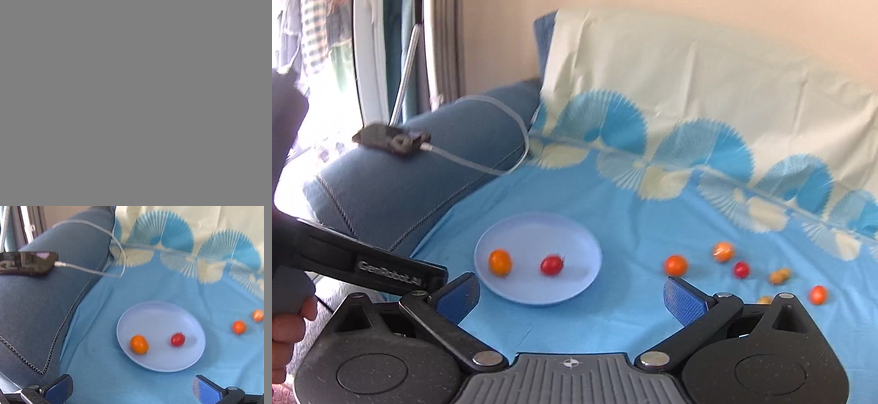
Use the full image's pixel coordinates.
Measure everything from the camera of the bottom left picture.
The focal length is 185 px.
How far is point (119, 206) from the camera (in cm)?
58.0
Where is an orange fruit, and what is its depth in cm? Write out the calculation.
Pixel: (138, 344)
Edges: (132, 337), (146, 352)
Size in the image = √((146 − 132)² + (352 − 337)²) = 21 px
Actual size ≈ 4.2 cm
Depth = focal length × actual size / size in the image = 185 × 4.2 / 21 = 37.0 cm
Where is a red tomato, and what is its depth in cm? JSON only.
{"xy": [177, 339], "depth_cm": 38.6}
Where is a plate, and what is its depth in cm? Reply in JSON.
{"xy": [159, 364], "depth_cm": 36.6}
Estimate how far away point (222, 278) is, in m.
0.603
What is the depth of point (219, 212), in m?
0.540
